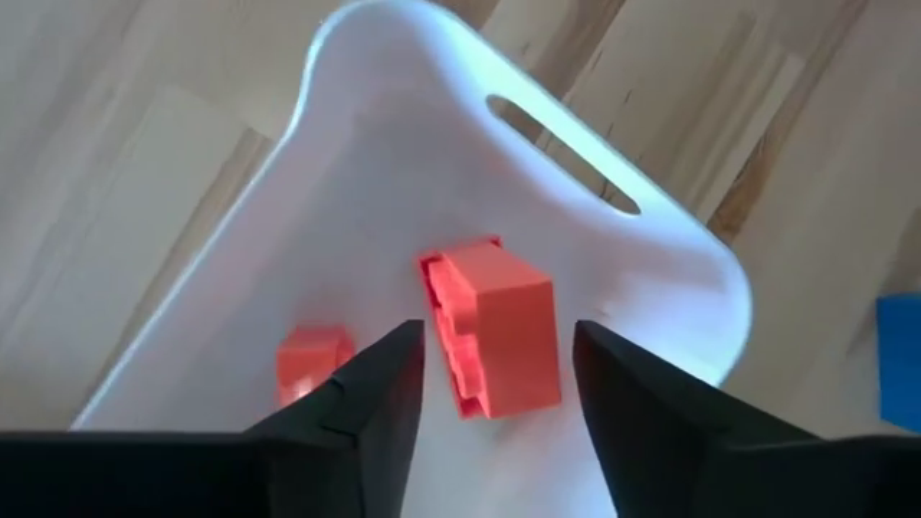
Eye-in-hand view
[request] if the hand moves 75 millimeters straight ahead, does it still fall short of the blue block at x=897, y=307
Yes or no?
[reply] Yes
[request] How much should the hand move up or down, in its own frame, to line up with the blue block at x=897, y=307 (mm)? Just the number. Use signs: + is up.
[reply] -40
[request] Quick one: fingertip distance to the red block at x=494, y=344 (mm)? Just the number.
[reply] 3
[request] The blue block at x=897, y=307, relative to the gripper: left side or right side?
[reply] right
